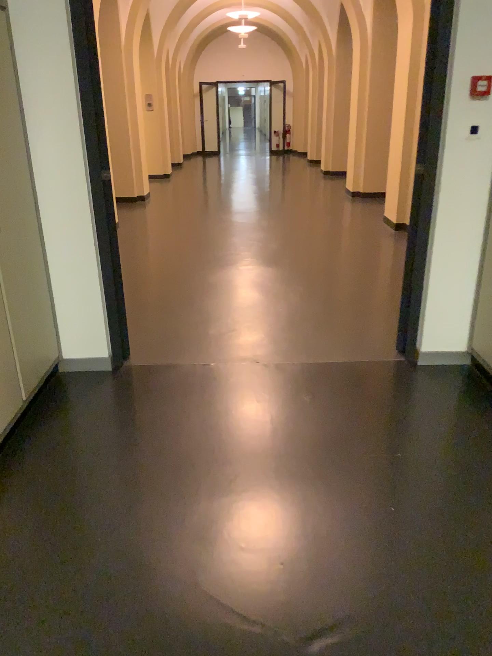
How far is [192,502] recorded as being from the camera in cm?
208

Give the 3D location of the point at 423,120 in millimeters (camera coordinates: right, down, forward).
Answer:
(917, -1033, 2793)

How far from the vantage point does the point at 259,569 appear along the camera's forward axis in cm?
177

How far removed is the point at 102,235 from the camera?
2.90m

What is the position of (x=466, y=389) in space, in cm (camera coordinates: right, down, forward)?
(117, 36, 286)

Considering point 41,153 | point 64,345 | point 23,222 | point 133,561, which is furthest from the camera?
point 64,345

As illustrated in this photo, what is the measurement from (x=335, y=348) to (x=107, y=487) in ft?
5.68

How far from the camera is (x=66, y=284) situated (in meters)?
2.97

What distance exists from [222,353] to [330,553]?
169cm

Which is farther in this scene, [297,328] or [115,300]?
[297,328]

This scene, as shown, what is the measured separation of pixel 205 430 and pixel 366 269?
2890mm

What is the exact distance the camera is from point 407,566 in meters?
1.77

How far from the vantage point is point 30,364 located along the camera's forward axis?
265 centimetres

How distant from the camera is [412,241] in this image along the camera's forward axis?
121 inches

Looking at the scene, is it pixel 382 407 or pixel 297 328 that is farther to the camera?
pixel 297 328

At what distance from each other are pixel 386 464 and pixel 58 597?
134cm

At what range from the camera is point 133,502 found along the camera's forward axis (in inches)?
82.1

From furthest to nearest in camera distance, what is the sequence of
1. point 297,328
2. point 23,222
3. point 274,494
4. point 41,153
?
1. point 297,328
2. point 41,153
3. point 23,222
4. point 274,494

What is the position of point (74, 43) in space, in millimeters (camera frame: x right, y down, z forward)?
(-807, -1312, 2564)

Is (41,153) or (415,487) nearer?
(415,487)

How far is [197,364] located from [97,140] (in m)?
1.34

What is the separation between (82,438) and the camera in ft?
8.18

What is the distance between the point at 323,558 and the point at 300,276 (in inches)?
126
